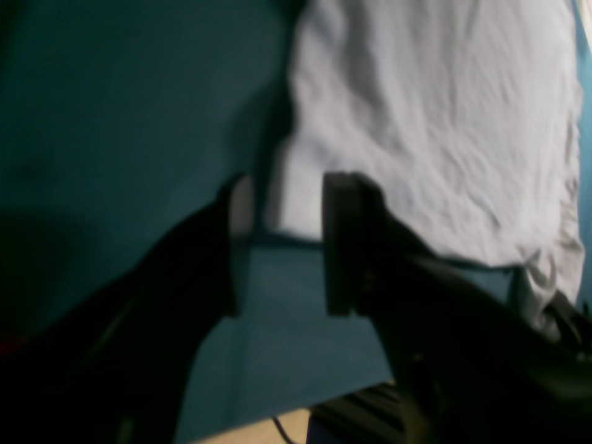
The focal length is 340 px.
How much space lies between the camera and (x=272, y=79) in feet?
0.52

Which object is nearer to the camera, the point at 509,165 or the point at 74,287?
the point at 74,287

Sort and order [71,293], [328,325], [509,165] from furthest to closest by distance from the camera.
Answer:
1. [509,165]
2. [328,325]
3. [71,293]

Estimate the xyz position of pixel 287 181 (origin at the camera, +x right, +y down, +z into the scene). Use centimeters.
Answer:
(-0.4, -2.0, 16.3)

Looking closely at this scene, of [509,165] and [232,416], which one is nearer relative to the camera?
[232,416]

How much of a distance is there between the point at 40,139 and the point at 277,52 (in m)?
0.11

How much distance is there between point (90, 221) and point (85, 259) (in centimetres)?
1.3

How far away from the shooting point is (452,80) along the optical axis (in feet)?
0.89

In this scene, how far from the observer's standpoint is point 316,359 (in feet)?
0.59

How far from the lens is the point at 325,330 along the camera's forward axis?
0.604ft

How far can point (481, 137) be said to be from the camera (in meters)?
0.31

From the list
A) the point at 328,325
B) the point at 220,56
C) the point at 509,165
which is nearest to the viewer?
the point at 220,56

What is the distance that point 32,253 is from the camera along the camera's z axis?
9.8 cm

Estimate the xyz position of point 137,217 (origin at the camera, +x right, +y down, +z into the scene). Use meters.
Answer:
(-0.056, -0.002, 0.118)

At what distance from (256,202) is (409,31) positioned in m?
0.17

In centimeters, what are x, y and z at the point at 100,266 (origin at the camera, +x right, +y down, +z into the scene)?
(-6.4, 1.5, 11.0)

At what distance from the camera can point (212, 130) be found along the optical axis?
0.450 feet

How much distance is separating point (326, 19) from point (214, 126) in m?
0.10

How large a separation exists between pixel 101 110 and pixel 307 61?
0.336 ft

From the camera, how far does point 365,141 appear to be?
20.1 centimetres

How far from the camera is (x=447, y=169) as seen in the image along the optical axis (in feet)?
0.89

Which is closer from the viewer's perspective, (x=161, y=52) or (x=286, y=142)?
(x=161, y=52)

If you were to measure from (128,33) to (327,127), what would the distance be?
10.0 centimetres
